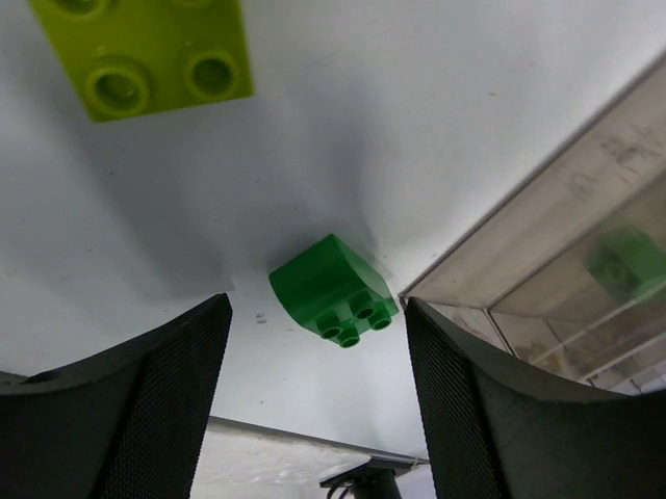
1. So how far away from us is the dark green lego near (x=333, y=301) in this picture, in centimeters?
15.0
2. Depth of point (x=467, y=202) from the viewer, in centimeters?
16.1
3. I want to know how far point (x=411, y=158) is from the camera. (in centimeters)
13.3
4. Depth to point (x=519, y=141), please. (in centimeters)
14.3
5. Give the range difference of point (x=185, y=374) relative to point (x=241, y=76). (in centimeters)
3.0
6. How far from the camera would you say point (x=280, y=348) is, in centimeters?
20.8
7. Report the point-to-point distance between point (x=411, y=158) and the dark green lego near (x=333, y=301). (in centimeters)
5.8
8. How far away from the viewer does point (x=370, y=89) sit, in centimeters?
10.8
